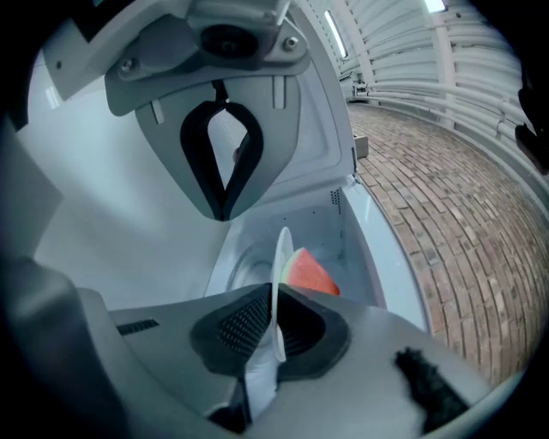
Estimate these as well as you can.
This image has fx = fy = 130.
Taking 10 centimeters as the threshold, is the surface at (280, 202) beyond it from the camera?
Yes.
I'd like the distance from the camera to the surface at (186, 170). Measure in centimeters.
The camera is 5.7 centimeters from the surface at (186, 170).
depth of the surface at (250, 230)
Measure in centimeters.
The camera is 21.4 centimeters from the surface at (250, 230).
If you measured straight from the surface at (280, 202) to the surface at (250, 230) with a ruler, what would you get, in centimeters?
Best guess: 6.7 centimeters.
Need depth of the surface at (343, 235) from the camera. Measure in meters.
Depth: 0.251 meters.
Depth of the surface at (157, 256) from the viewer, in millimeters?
Roughly 114 millimeters.
